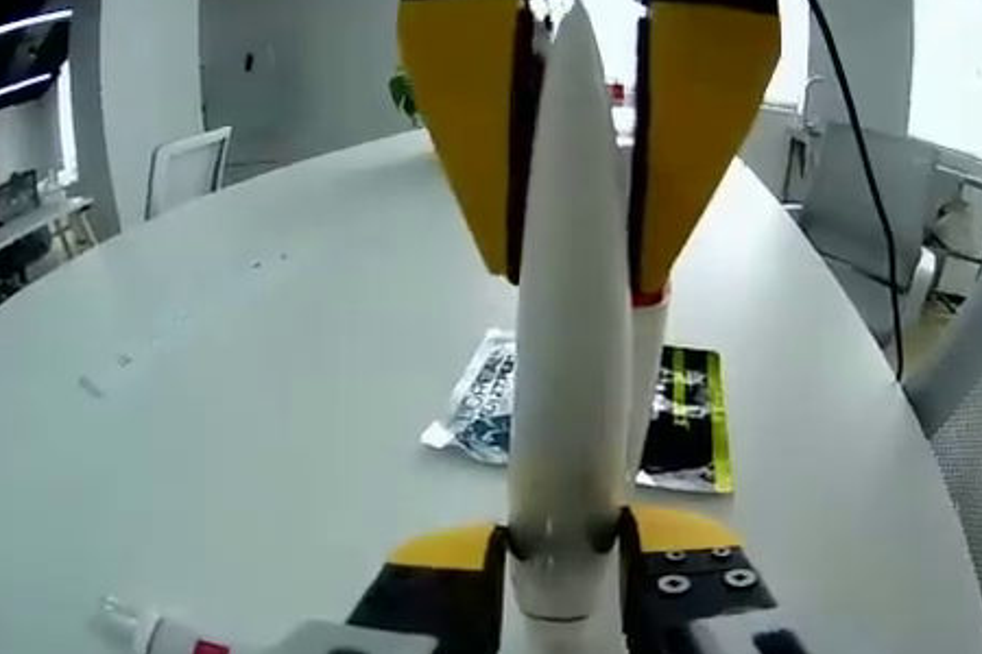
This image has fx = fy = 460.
**Question:** From this photo, how wide is the white squeeze tube located at column 568, row 458 in mm? A rough figure will do.
**Answer:** It measures about 19 mm.

